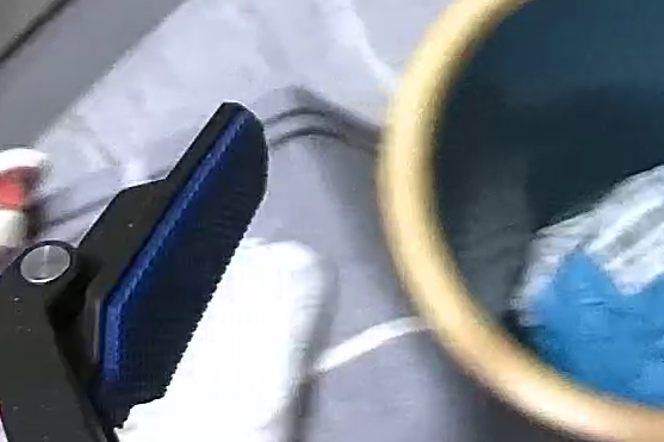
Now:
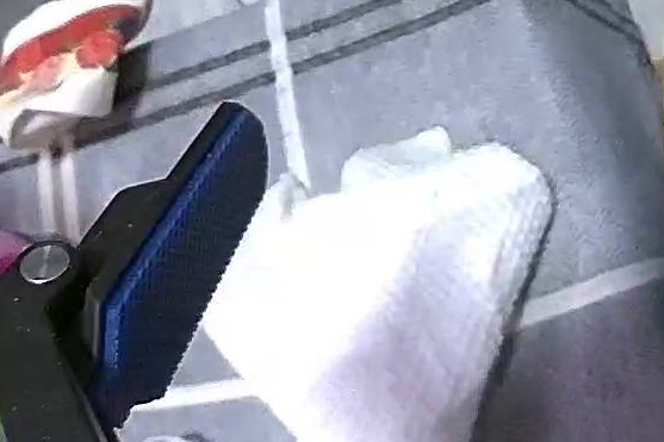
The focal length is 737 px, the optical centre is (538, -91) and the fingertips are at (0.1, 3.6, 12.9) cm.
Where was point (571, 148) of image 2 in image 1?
[347, 242]
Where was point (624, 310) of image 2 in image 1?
[396, 353]
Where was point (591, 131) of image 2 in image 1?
[362, 230]
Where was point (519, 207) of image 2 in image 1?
[304, 283]
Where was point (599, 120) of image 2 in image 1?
[365, 223]
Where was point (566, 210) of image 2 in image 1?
[345, 285]
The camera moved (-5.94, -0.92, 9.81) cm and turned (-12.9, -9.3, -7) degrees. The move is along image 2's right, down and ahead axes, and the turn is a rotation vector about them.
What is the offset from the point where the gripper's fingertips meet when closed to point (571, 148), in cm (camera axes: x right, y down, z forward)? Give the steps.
Same point in image 1: (347, 242)
Lens distortion: too large to triangulate
Depth by eye ~ 23.7 cm
Right of the camera ~ 1.1 cm
Down from the camera ~ 8.0 cm
Offset = (right, down, depth) - fingertips = (1.1, 8.0, 23.7) - (0.1, 3.6, 12.9) = (1.0, 4.4, 10.8) cm
Between the fingers? no
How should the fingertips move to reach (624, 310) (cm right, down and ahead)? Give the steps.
Same point in image 1: (396, 353)
Lens distortion: too large to triangulate
Depth by eye ~ 20.3 cm
Right of the camera ~ 2.7 cm
Down from the camera ~ 12.4 cm
Offset = (right, down, depth) - fingertips = (2.7, 12.4, 20.3) - (0.1, 3.6, 12.9) = (2.6, 8.8, 7.4) cm
Between the fingers? no
